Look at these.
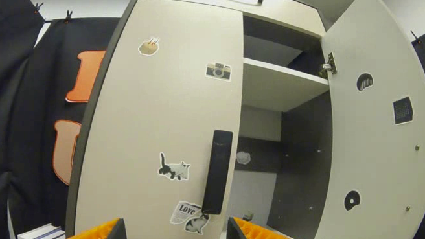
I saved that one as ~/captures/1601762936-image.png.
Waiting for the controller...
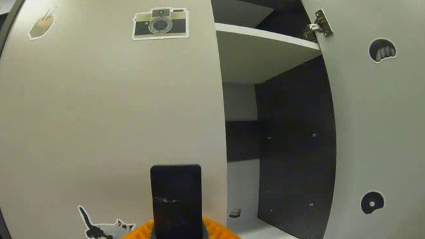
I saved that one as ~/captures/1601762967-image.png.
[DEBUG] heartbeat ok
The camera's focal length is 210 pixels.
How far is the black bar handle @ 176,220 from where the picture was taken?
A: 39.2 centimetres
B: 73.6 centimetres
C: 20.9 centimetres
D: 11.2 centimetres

D

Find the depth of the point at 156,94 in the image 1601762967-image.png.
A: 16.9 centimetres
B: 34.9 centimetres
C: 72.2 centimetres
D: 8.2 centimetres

A

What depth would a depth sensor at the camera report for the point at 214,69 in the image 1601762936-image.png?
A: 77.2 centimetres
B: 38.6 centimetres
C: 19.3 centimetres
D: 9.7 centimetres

B

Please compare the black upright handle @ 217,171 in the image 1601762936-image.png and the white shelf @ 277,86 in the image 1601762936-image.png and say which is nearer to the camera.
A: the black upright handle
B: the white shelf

A

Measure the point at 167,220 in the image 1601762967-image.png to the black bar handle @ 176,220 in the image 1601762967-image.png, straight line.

0.5 centimetres

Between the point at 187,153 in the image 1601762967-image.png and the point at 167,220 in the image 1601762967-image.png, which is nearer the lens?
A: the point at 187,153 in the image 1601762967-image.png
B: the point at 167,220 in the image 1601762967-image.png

B

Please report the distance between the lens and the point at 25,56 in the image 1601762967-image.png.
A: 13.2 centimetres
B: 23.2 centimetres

A

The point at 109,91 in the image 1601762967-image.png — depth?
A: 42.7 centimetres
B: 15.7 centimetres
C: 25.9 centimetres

B

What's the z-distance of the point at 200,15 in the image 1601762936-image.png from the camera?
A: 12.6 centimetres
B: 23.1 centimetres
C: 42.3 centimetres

C

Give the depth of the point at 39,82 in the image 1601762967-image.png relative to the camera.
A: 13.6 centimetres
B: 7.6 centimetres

A

